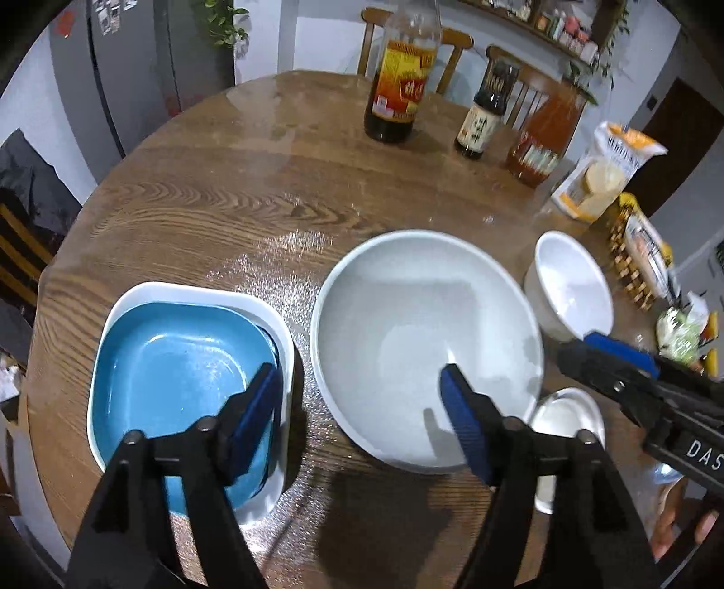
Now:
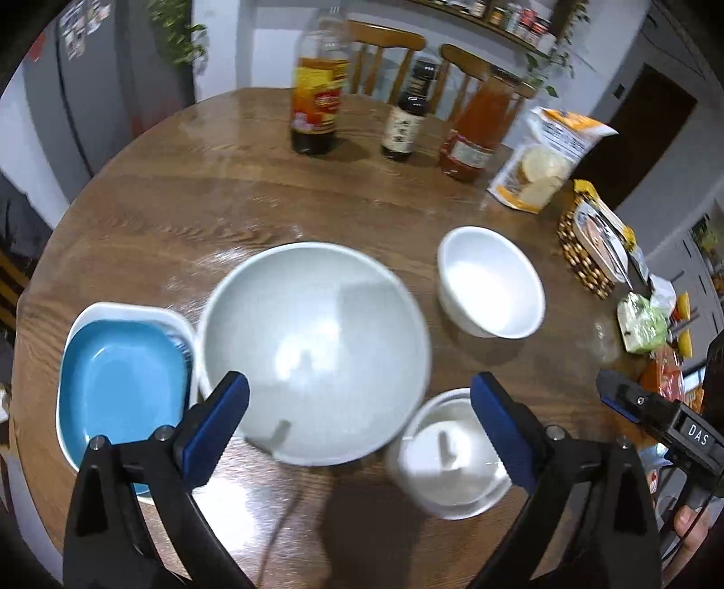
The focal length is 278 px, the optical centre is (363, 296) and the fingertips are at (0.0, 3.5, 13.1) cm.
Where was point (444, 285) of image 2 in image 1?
[542, 288]
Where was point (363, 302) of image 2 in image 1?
[478, 299]
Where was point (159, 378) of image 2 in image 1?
[228, 372]
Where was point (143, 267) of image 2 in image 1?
[197, 243]
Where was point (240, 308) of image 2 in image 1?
[355, 296]
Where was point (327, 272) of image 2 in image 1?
[444, 264]
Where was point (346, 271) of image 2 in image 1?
[464, 265]
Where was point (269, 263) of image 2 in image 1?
[384, 250]
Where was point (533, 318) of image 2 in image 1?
[606, 327]
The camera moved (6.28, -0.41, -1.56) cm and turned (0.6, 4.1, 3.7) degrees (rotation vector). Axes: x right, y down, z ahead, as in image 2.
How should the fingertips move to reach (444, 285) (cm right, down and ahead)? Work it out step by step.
Match in image 1: (542, 288)
Lens distortion: too large to triangulate
Depth by eye ≈ 20.8 cm
Right of the camera ≈ 6.3 cm
Down from the camera ≈ -0.9 cm
Offset = (right, down, depth) − fingertips = (6.3, -0.9, 20.8) − (0.0, 3.5, 13.1) = (6.3, -4.4, 7.7) cm
Is that point where the fingertips would close? no
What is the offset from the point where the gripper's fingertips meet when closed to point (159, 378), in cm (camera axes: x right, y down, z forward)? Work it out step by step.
Match in image 1: (228, 372)
Lens distortion: too large to triangulate
Depth by eye ≈ 15.8 cm
Right of the camera ≈ -15.1 cm
Down from the camera ≈ 6.1 cm
Offset = (right, down, depth) − fingertips = (-15.1, 6.1, 15.8) − (0.0, 3.5, 13.1) = (-15.1, 2.6, 2.7) cm
Is that point where the fingertips would close? no
